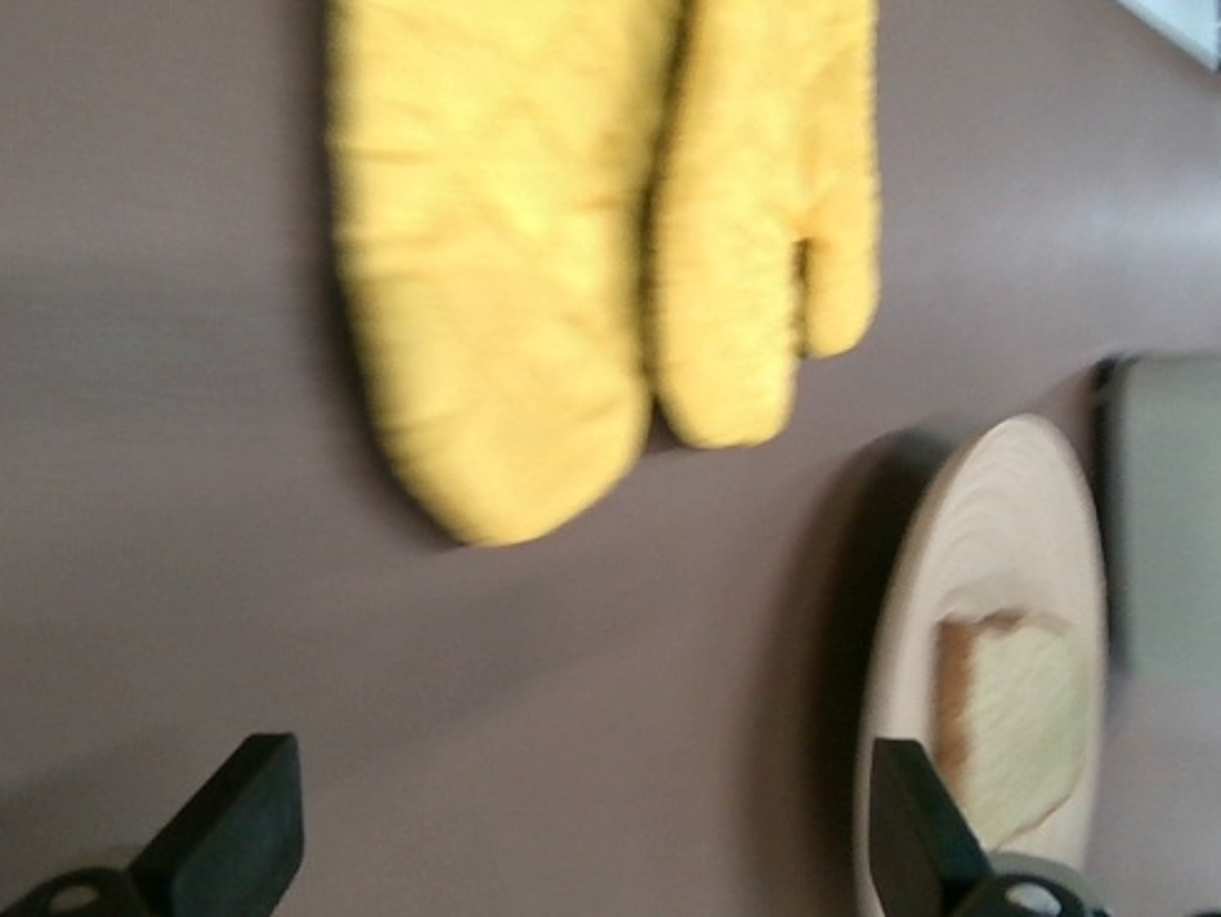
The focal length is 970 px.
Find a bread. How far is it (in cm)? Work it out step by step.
Location: (1012, 706)
Opposite edges: (1015, 611), (1015, 836)
Apparent size = 836 − 611 = 225 px
Real size ≈ 11.9 cm
Distance = focal length × real size / apparent size = 970 × 11.9 / 225 = 51.3 cm
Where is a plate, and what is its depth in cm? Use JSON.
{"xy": [1000, 536], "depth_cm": 48.4}
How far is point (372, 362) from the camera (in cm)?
22.6
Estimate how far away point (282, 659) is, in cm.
21.6
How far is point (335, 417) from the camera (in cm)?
22.6
